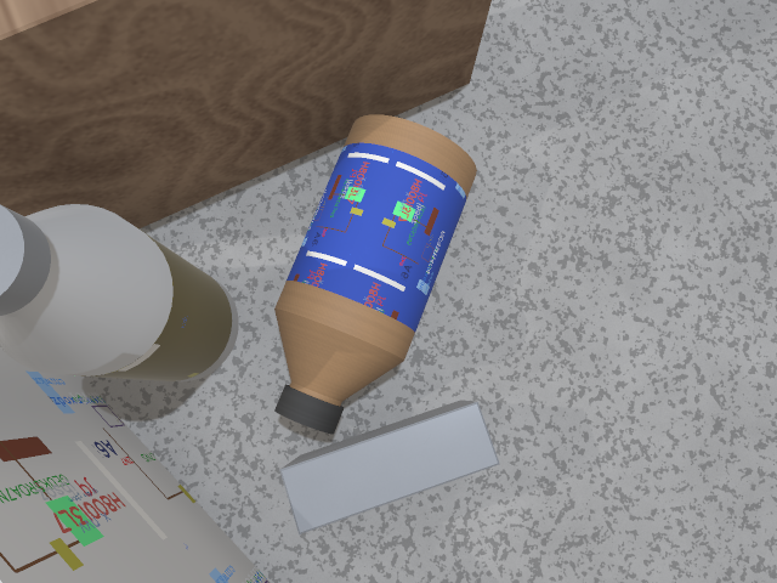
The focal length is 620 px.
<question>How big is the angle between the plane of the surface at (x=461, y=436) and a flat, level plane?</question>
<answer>0 degrees</answer>
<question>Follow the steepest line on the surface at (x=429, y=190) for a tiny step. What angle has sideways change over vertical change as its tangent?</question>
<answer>61 degrees</answer>
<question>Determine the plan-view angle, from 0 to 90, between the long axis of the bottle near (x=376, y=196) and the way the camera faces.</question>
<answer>20 degrees</answer>
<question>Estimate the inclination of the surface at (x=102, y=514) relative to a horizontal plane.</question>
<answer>90 degrees</answer>
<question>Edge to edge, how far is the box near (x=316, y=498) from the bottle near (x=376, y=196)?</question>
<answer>0.6 cm</answer>
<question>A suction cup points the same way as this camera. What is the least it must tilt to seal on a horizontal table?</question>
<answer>9 degrees</answer>
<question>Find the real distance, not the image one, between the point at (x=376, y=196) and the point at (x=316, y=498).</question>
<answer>13.2 cm</answer>
